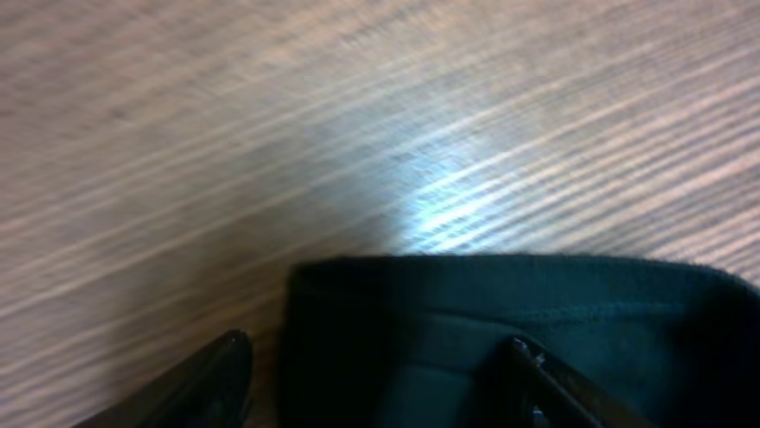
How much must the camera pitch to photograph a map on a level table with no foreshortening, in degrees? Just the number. 7
